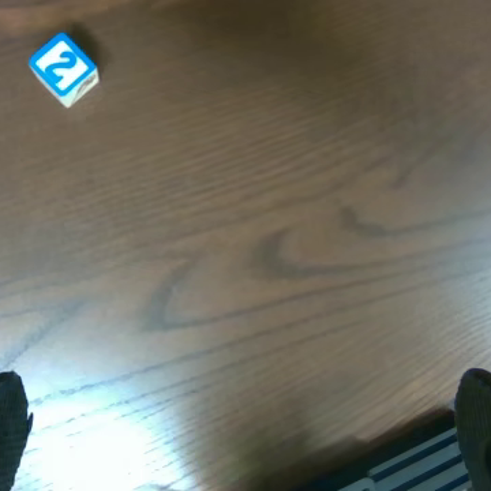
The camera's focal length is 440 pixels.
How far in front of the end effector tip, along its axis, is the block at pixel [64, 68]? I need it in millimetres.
218 millimetres

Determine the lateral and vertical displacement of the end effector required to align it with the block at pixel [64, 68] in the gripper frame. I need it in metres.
Left by 0.106 metres, up by 0.057 metres

